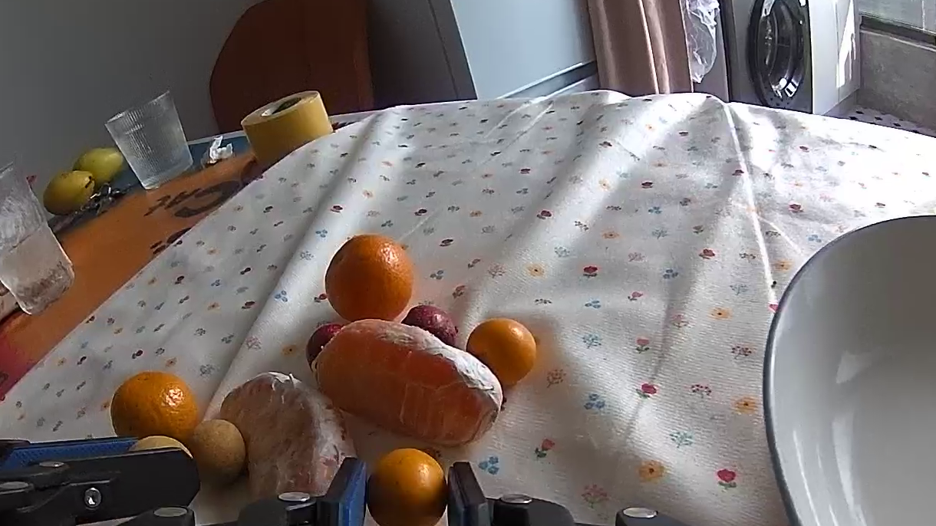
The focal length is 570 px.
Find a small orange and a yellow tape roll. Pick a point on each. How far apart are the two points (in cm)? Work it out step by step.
Small orange: pixel (370, 274), depth ~ 24.9 cm
Yellow tape roll: pixel (277, 129), depth ~ 48.7 cm
Offset across the image ~ 19.2 cm
Depth offset = 48.7 - 24.9 = 23.8 cm
Straight-line distance = sqrt(offset across the image**2 + depth offset**2) = sqrt(19.2**2 + 23.8**2) = 30.6 cm
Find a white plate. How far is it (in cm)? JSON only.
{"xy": [886, 353], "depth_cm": 15.0}
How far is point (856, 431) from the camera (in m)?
0.138
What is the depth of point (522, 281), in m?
0.257
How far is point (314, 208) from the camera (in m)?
0.396
